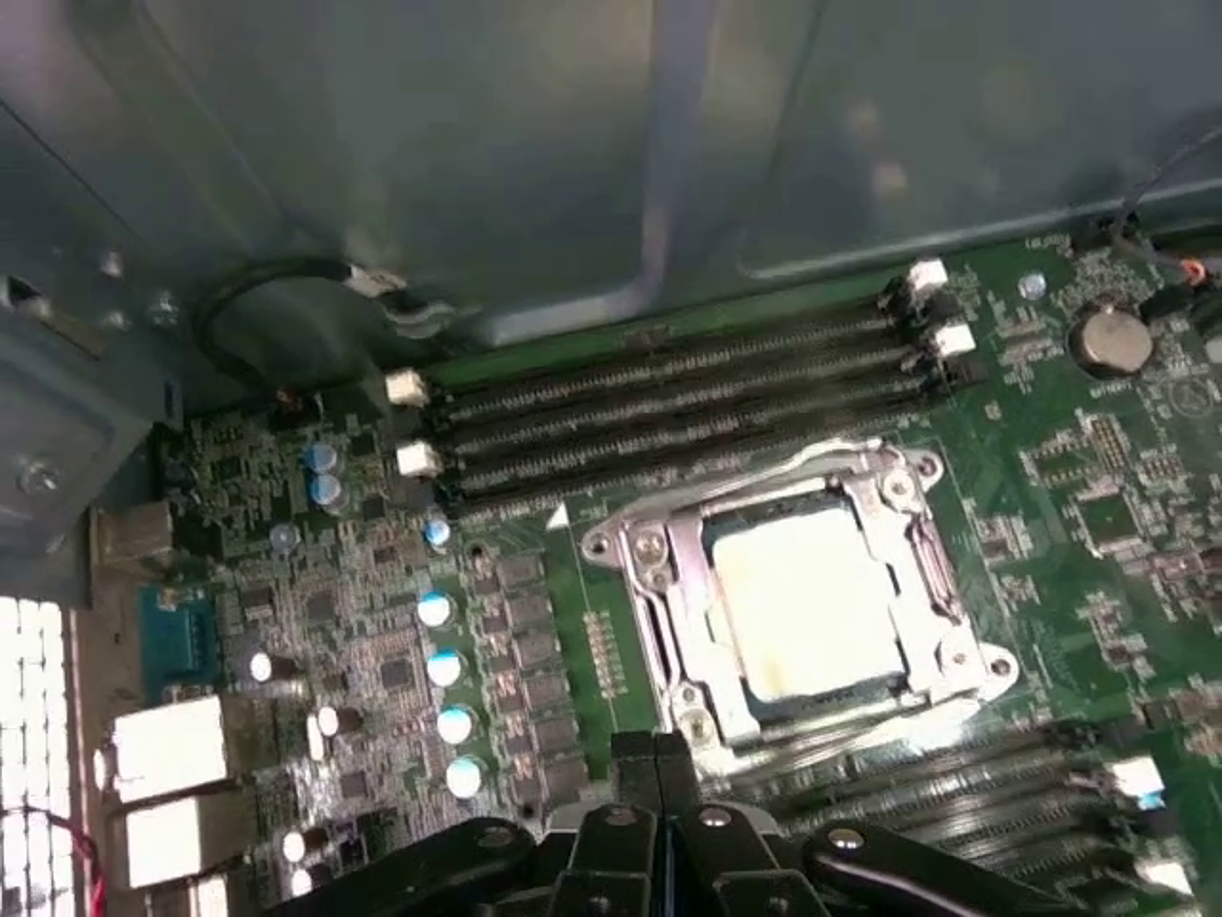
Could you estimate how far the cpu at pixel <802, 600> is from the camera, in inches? The depth is 7.6 inches.
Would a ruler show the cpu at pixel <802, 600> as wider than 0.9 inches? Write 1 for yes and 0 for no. 1
